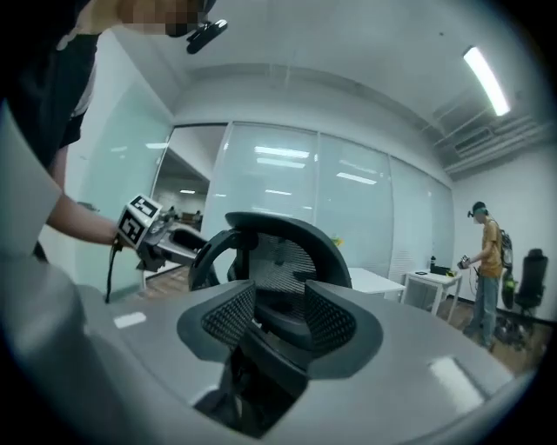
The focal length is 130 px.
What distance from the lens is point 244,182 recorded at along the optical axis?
1323 millimetres

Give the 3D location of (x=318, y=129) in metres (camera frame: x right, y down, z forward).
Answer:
(0.472, -1.096, 1.382)

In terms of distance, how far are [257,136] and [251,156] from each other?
271 millimetres

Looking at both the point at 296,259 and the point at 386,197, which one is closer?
the point at 296,259

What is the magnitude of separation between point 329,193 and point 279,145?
30.40 inches

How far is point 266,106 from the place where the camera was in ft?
4.582

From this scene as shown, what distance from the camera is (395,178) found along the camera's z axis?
1389 mm

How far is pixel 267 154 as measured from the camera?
136.0 centimetres

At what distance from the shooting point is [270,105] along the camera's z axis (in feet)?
4.592

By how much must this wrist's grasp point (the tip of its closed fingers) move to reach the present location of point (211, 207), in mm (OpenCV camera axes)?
(-698, -186, 1181)

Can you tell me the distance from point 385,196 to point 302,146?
3.890 ft

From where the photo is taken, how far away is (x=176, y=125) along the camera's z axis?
1.334m

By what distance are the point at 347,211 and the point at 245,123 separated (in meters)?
1.593

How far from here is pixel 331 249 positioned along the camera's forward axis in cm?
15.5

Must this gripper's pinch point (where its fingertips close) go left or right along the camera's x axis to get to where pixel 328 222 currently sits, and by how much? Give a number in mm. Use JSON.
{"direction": "right", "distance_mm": 518}

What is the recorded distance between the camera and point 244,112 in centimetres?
137.6

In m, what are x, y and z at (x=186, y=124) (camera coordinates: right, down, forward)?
(-1.276, -1.317, 1.353)

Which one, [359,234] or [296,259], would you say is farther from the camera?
[359,234]

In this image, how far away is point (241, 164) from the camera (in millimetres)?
1339

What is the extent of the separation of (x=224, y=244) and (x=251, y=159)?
1374 mm

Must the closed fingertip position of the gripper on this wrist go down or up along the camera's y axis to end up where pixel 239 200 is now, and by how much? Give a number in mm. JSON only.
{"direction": "up", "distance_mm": 254}

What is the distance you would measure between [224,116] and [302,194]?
1424 mm

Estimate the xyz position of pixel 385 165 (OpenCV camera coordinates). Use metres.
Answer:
(1.431, -0.731, 1.404)

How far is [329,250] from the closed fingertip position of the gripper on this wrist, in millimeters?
86
